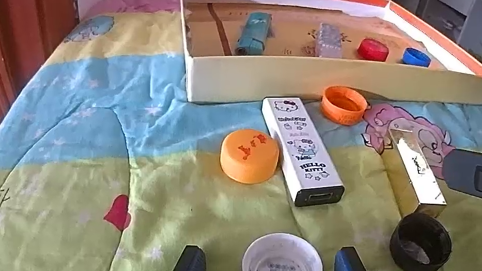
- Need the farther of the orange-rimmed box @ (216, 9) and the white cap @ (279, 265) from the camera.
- The orange-rimmed box is further away.
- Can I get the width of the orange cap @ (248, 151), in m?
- Maybe 0.029 meters.
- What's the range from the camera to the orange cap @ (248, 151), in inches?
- It's about 6.2 inches away.
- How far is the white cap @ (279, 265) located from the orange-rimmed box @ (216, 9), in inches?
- That's roughly 12.6 inches.
